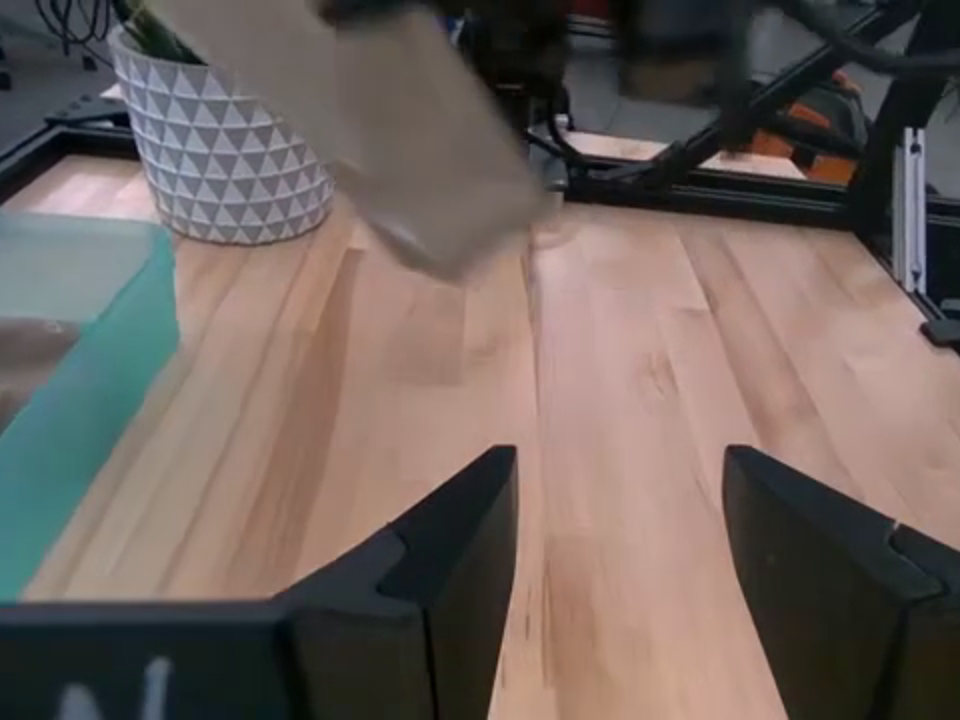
Query: What forward distance along the tool axis separates the fingertips from the teal bin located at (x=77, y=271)? A rough figure will do.
Result: 257 mm
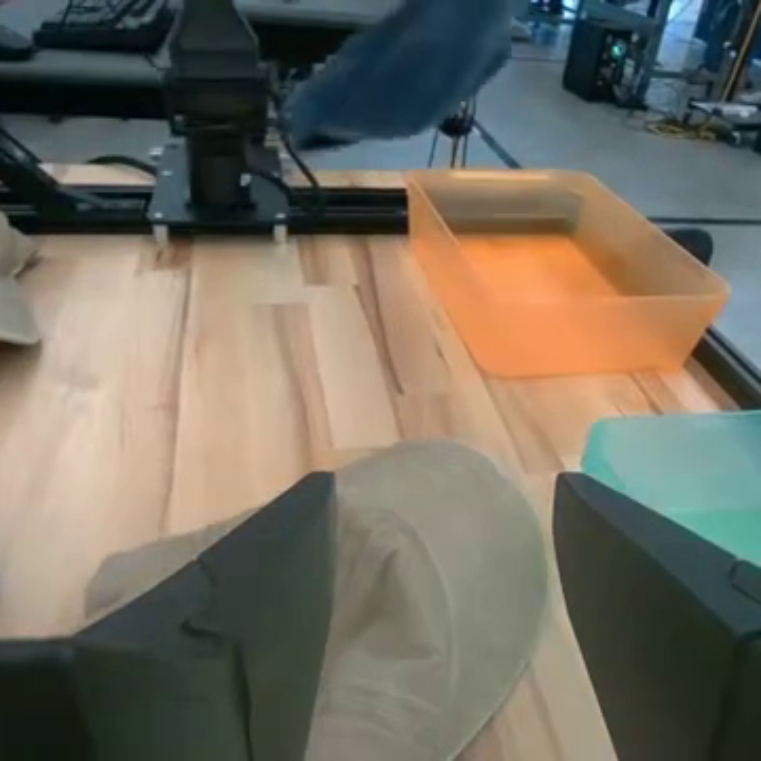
Query: What forward distance along the tool axis separates the fingertips from the orange bin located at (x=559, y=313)? A rough figure will do.
Result: 349 mm
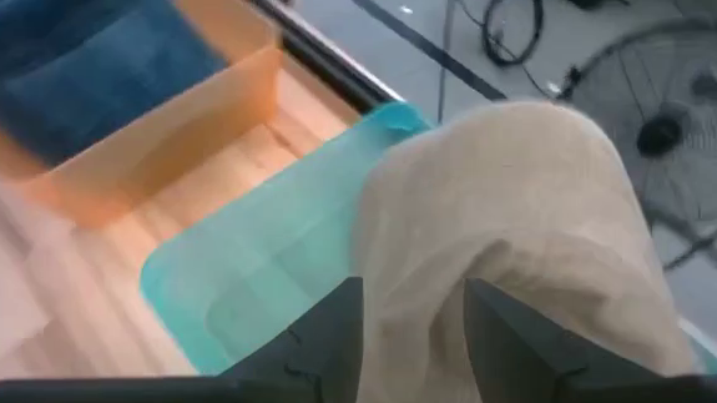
Query: What forward distance along the tool axis separates the fingertips from the teal bin located at (x=242, y=272)? A rough figure will do.
Result: 139 mm
